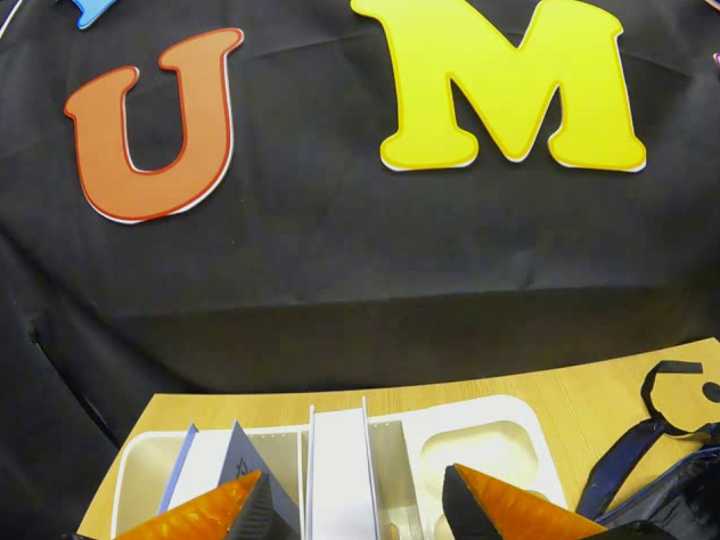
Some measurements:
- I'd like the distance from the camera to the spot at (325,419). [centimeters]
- About 19.1 centimeters.
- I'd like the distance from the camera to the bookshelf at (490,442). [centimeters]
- About 22.4 centimeters.
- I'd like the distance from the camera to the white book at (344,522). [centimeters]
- About 11.9 centimeters.
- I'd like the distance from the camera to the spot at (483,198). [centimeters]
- About 39.1 centimeters.
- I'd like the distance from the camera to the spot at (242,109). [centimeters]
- About 36.9 centimeters.
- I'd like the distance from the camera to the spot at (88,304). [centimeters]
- About 46.8 centimeters.
